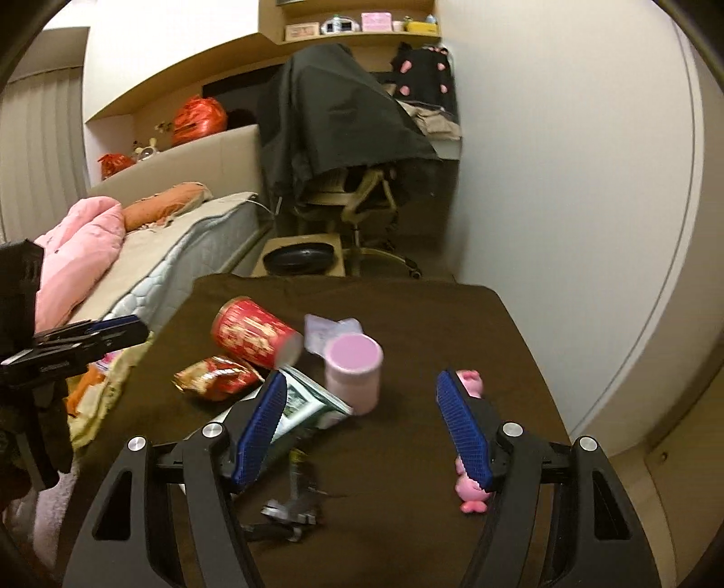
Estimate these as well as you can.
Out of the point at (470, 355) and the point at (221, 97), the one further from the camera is the point at (221, 97).
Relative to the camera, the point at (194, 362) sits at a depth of 30.0 cm.
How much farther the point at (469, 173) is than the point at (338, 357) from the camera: 81.0 cm.
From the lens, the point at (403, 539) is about 15.9 cm away.
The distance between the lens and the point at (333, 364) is 23.2 cm.
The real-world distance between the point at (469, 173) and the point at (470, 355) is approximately 100.6 cm.
